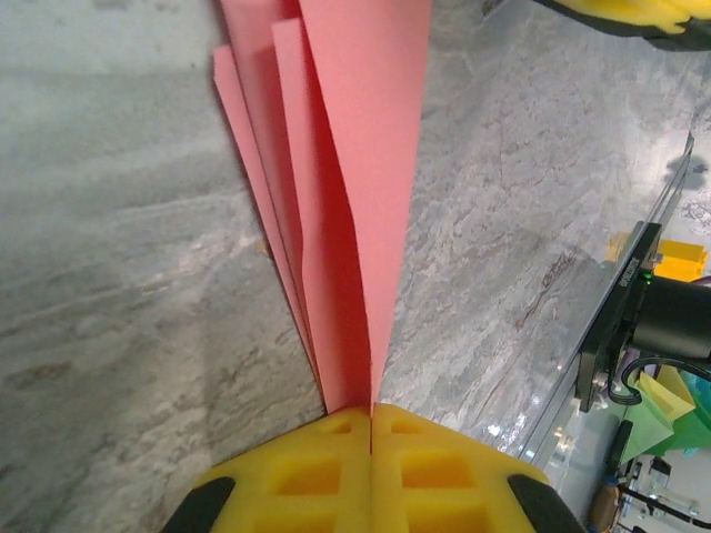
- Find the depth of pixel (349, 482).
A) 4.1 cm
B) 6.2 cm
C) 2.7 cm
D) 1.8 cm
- B
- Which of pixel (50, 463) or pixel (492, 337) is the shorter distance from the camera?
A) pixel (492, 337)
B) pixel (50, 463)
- B
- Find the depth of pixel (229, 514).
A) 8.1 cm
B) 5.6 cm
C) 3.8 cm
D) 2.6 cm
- B
